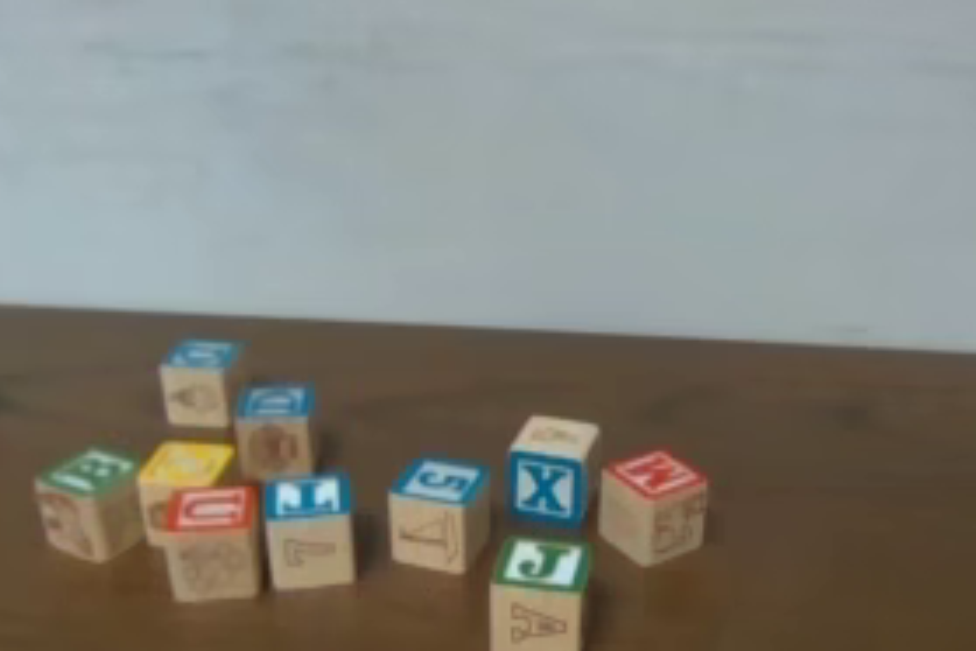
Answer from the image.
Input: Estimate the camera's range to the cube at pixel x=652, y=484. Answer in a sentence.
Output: The cube at pixel x=652, y=484 sits 42.5 cm from the camera.
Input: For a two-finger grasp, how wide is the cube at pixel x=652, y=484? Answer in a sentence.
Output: The real width of the cube at pixel x=652, y=484 is roughly 3.8 cm.
